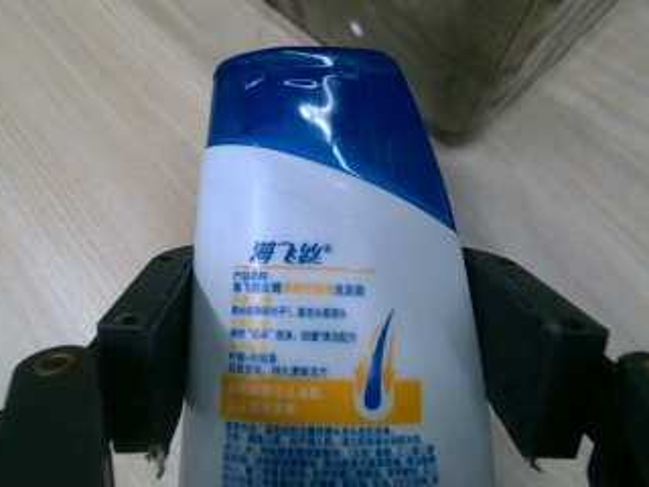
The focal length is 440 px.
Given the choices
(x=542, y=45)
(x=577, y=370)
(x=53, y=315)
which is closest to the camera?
(x=577, y=370)

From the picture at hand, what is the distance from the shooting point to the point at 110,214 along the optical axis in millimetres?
133

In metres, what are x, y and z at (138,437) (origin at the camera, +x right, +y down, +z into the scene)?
(-0.030, 0.031, 0.069)

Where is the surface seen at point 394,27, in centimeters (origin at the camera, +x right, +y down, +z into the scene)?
(1.7, -5.5, 11.3)

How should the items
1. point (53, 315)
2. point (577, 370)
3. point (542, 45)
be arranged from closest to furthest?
point (577, 370)
point (542, 45)
point (53, 315)

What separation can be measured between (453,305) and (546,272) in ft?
0.195

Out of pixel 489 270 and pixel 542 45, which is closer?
pixel 489 270

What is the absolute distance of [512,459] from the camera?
0.098 meters

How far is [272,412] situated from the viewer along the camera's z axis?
69mm

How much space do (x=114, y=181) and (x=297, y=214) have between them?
87 millimetres

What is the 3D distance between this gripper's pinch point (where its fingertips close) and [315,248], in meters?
0.037

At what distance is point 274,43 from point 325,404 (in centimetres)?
12.4

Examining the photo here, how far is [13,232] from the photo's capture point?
0.132 metres

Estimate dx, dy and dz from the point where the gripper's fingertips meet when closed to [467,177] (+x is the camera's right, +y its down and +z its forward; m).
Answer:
(0.043, -0.026, 0.022)

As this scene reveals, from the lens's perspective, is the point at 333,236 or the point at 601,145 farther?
the point at 601,145

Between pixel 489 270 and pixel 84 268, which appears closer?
pixel 489 270

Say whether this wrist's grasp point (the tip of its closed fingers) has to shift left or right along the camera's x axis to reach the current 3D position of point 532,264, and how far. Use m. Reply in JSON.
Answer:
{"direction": "right", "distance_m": 0.058}

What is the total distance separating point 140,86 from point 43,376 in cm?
11.7

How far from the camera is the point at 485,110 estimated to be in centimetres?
12.0

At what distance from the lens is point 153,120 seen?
0.142m

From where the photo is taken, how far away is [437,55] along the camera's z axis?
0.110 meters

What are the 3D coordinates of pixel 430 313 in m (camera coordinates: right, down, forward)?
(0.018, 0.012, 0.077)

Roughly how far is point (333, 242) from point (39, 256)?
105mm

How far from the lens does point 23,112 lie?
0.474ft

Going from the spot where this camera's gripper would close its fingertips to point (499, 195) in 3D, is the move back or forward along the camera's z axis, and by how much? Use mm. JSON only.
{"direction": "forward", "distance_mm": 20}

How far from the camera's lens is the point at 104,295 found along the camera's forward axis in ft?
0.413
